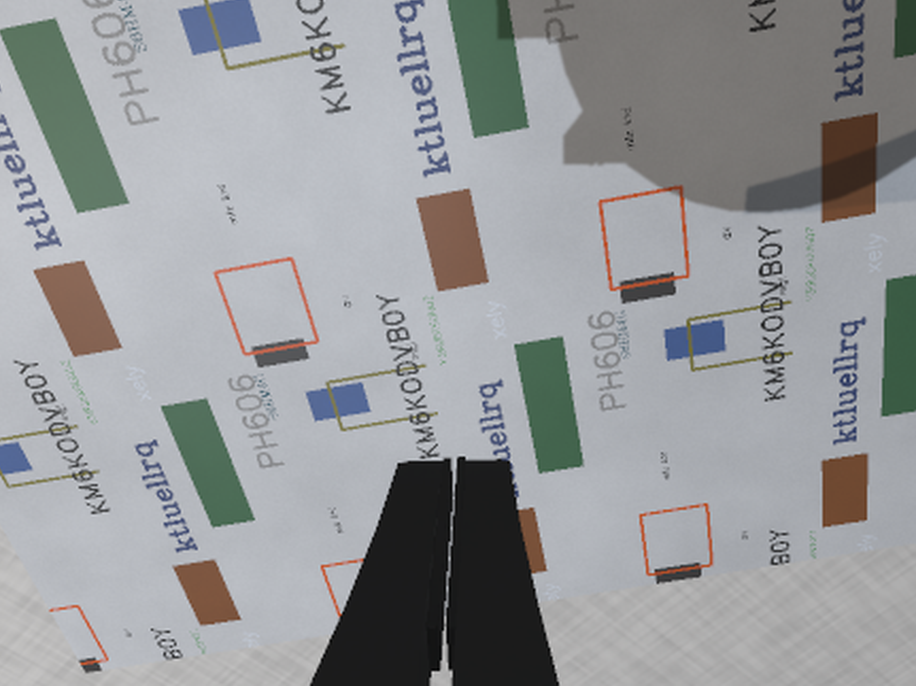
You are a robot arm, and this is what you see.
[request] How far am I from point (x=60, y=459), measured at the fingertips? A rough figure will do. Tell me briefly.
[reply] Something like 6 inches.
